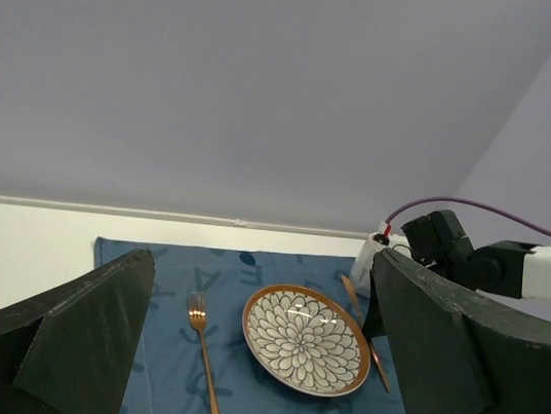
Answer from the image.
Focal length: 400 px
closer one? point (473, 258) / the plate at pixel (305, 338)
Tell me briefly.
Point (473, 258), it seems.

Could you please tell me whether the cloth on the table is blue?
Yes, the cloth on the table is blue.

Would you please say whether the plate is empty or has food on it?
The plate is empty.

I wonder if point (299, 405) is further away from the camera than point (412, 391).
yes

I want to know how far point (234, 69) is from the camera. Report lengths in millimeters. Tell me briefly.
The depth is 669 millimetres.

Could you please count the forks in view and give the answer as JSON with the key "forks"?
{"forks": 1}

